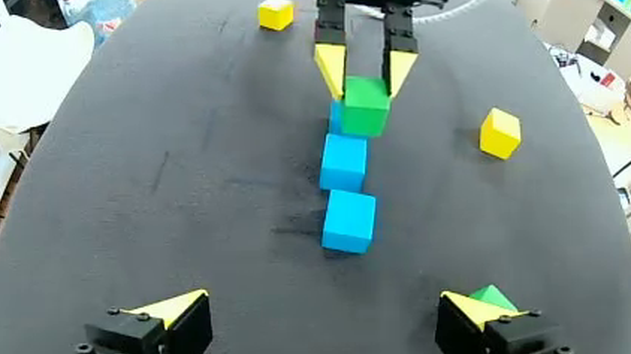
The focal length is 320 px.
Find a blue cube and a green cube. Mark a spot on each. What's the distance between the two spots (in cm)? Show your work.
Blue cube: at (349, 218), depth ≈ 19.4 cm
Green cube: at (365, 93), depth ≈ 20.6 cm
Gap across the image ≈ 8.4 cm
Depth gap = 20.6 − 19.4 = 1.2 cm
Total distance = √(gap across the image² + depth gap²) = √(8.4² + 1.2²) = 8.5 cm
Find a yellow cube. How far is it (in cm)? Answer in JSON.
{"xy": [503, 129], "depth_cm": 24.4}
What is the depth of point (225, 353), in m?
0.171
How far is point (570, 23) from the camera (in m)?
1.324
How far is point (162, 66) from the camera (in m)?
0.305
